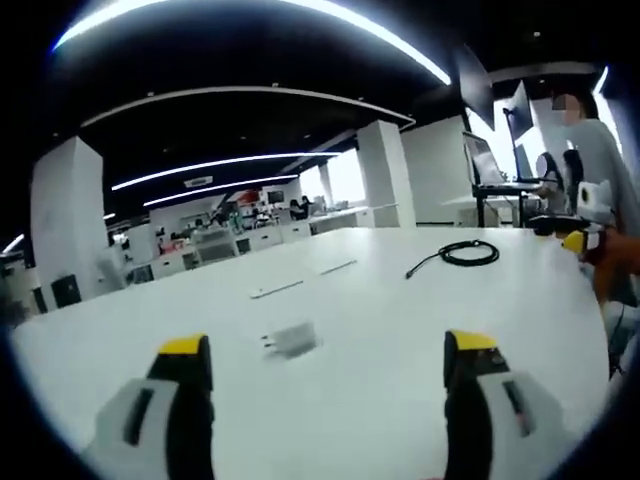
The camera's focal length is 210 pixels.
How far away from the viewer does point x=353, y=186 sit (feet)?
18.5ft.
Please tell me whether point x=279, y=169 or point x=148, y=239 is farther from the camera.
Point x=279, y=169.
How far are point x=236, y=370 and point x=400, y=177 from each other (feet)?
15.4ft.
From where the camera is, is point x=400, y=177 the more distant one compared to point x=236, y=370?
Yes.
Of point x=311, y=364 and point x=318, y=271, which one is farther from the camera?
Point x=318, y=271.
